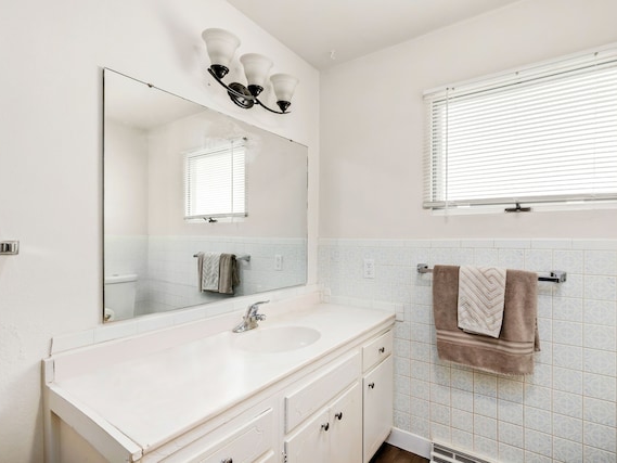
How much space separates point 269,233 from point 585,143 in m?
1.61

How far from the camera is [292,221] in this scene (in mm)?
2082

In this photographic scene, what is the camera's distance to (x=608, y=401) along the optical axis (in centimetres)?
141

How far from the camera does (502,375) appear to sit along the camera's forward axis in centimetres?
163

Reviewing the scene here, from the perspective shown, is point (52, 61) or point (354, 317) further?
point (354, 317)

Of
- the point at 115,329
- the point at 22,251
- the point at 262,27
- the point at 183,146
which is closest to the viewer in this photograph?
the point at 22,251

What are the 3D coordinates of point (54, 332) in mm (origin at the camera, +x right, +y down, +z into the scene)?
(-817, 325, 1071)

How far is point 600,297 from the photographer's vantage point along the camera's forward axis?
1427 mm

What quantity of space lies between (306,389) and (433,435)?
1.09 meters

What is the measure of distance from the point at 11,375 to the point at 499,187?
2.08 m

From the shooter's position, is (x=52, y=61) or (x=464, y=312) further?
(x=464, y=312)

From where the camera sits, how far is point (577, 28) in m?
1.48

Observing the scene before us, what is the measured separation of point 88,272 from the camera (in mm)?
1152

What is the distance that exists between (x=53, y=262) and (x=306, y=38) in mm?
1703

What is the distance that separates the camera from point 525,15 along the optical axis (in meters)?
1.59

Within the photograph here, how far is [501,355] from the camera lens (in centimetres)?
151

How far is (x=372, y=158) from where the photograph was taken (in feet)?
6.73

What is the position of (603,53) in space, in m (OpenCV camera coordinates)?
(1.30, -0.78, 1.42)

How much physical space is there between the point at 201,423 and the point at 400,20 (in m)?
2.01

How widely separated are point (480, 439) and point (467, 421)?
10cm

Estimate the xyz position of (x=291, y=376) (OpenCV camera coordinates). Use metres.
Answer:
(-0.06, 0.51, 1.15)

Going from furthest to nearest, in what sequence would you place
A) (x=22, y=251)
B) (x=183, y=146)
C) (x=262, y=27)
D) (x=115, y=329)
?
(x=262, y=27) → (x=183, y=146) → (x=115, y=329) → (x=22, y=251)
